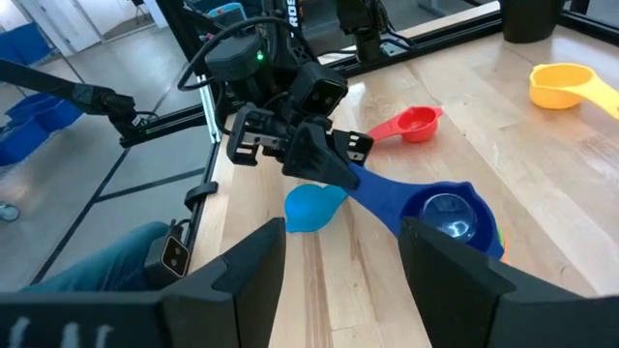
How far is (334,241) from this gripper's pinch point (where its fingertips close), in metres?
0.28

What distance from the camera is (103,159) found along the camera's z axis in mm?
2766

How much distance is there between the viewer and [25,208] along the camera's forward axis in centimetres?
247.6

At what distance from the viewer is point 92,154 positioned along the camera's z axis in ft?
9.58

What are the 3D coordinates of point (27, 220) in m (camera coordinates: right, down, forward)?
(-2.109, 0.330, 2.323)

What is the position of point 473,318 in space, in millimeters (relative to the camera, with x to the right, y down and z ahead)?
(34, 30, 65)

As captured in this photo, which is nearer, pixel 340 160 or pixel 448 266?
pixel 448 266

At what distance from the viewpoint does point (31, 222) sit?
228.0cm

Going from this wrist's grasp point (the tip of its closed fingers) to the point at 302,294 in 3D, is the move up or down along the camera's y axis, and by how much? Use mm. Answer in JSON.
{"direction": "down", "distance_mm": 108}

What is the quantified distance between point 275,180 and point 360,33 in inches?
14.74

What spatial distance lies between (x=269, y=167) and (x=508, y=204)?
0.34m

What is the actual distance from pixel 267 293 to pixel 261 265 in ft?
0.04

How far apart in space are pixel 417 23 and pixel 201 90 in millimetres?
2820

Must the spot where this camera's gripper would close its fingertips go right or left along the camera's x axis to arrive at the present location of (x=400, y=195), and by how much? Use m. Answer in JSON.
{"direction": "right", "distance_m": 0.063}

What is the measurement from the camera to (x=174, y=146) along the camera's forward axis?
256.2 centimetres

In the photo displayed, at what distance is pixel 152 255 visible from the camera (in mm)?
379

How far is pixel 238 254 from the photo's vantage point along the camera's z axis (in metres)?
0.07

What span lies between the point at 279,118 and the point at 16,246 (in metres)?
2.67

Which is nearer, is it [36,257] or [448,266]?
[448,266]

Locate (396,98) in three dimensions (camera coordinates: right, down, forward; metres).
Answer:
(0.156, -0.143, 0.574)

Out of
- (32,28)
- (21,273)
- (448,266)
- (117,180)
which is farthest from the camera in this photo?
(32,28)

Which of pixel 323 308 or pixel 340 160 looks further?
pixel 323 308

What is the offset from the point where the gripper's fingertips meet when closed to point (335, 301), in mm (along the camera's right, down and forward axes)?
(14, 109, 213)

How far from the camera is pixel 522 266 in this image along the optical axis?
0.29m

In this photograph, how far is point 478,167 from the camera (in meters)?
0.40

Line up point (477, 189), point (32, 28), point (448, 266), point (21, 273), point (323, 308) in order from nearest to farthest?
point (448, 266), point (323, 308), point (477, 189), point (21, 273), point (32, 28)

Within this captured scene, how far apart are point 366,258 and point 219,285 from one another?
30.6cm
